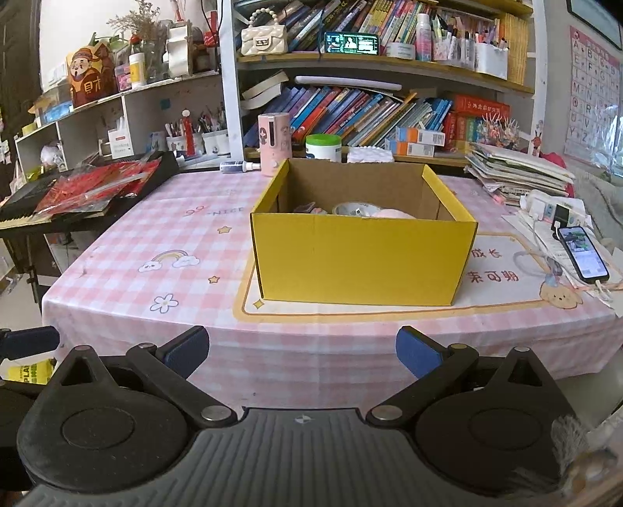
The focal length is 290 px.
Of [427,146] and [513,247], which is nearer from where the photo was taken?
[513,247]

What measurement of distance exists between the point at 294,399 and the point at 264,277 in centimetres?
18.9

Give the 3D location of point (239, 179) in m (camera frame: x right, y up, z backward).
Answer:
(-0.160, 0.207, -0.733)

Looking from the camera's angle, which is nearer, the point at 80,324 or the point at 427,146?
the point at 80,324

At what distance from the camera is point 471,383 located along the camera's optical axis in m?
0.074

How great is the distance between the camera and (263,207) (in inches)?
12.61

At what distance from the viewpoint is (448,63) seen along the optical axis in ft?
1.920

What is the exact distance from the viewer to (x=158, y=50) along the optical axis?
71.8 centimetres

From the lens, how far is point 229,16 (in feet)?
1.822

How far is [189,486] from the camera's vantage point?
34mm

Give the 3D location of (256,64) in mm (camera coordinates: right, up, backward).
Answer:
(-135, 593, -738)

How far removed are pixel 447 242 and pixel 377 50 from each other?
2.221ft

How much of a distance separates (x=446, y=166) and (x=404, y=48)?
14.93 inches

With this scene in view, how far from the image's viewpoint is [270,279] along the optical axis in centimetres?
33.6

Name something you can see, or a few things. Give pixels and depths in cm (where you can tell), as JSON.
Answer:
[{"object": "small spray bottle", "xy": [239, 167], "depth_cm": 77.2}, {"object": "pink cylinder", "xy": [274, 144], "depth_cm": 68.9}, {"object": "cream mat", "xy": [506, 293], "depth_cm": 34.1}, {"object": "yellow box", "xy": [364, 261], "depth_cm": 30.4}, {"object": "phone", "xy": [582, 254]}]

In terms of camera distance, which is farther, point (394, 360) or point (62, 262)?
point (62, 262)

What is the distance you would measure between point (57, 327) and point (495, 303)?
710 millimetres

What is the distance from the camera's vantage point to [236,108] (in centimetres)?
71.3
